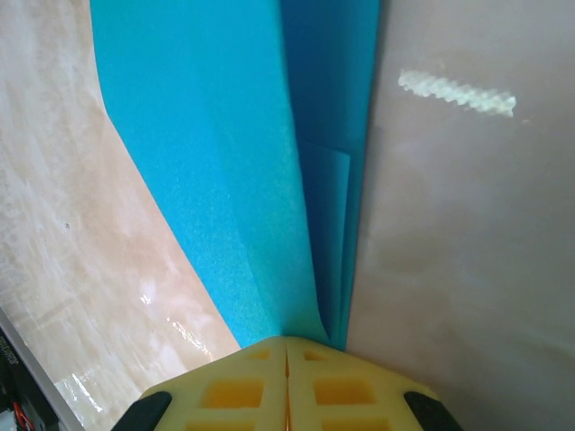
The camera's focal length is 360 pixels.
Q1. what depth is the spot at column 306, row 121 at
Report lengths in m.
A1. 0.066 m

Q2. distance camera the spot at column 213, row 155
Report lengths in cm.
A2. 8.1 cm

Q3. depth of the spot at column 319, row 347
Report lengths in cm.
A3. 8.2 cm

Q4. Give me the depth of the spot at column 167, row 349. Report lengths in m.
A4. 0.137 m

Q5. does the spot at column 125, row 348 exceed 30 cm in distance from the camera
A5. no

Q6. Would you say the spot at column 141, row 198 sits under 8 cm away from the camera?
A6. no

